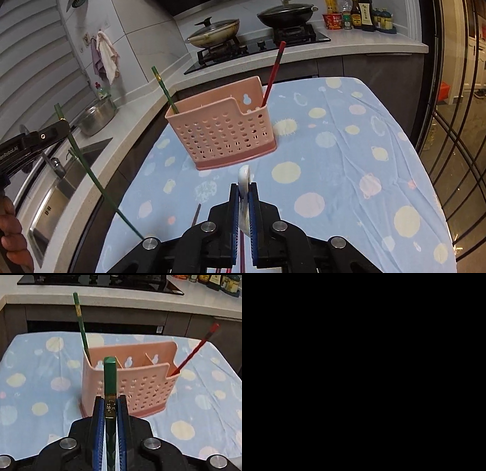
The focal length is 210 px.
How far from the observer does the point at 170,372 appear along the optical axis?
435mm

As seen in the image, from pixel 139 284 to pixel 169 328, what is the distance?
250 millimetres

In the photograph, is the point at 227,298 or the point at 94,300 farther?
the point at 227,298

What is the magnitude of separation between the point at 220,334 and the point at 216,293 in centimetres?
29.2

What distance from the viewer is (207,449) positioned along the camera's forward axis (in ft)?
1.324

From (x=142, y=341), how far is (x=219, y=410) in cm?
30.3

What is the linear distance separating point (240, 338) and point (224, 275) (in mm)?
423

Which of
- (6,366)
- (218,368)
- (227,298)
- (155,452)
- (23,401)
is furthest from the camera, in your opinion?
(227,298)

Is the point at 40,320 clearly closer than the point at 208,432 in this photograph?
No

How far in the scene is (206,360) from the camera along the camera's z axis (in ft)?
2.146

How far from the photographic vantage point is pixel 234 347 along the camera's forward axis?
1.105m

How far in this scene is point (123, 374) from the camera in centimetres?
34.0

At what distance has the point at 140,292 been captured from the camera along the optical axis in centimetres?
87.6

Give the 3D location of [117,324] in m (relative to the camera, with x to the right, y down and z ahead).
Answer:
(-0.014, -0.203, 0.884)

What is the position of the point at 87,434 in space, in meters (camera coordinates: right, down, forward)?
(-0.013, 0.025, 0.084)

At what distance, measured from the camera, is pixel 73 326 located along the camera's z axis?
2.798 ft

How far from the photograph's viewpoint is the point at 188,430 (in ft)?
1.439

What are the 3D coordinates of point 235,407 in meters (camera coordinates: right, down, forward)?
(0.304, 0.100, 0.509)

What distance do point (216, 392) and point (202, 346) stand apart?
0.728ft

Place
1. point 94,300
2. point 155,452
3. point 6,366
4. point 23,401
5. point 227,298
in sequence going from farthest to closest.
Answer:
point 227,298 → point 94,300 → point 6,366 → point 23,401 → point 155,452

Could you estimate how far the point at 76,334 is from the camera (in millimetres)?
611

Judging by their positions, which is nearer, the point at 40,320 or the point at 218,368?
the point at 218,368

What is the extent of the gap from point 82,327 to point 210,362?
1.563 ft
